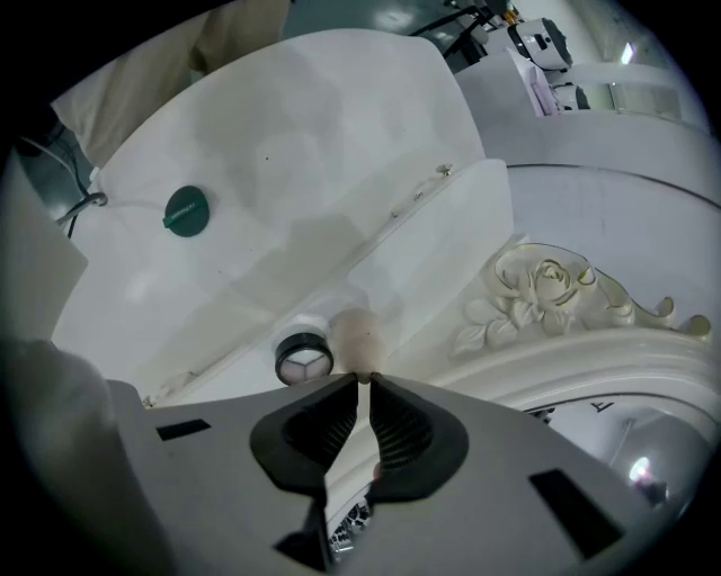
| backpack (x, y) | can't see any backpack |
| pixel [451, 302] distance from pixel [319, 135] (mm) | 271 |
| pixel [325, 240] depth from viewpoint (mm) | 209 |
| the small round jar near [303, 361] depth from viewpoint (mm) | 131 |
